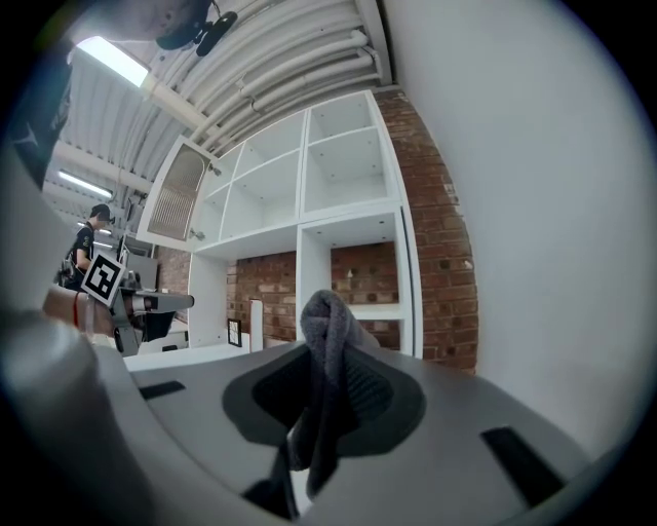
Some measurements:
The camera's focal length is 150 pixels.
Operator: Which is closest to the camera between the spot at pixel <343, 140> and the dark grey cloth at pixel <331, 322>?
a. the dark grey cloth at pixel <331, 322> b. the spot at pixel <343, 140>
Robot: a
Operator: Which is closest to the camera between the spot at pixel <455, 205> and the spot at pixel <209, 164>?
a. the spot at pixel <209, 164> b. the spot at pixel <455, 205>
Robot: b
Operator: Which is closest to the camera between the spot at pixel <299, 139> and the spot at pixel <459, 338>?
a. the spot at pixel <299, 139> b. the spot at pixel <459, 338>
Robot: b
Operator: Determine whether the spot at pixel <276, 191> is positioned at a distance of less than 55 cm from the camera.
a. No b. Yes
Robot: a
